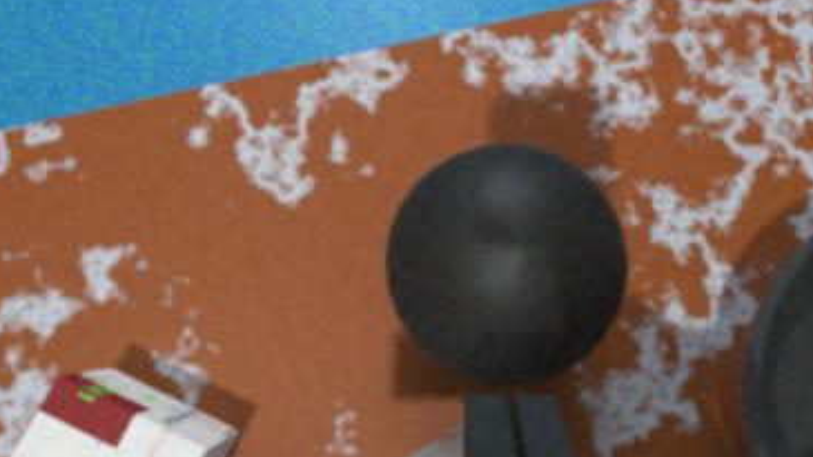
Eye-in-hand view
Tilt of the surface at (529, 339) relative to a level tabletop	39 degrees
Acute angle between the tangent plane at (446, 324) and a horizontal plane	49 degrees
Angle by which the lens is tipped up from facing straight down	9 degrees
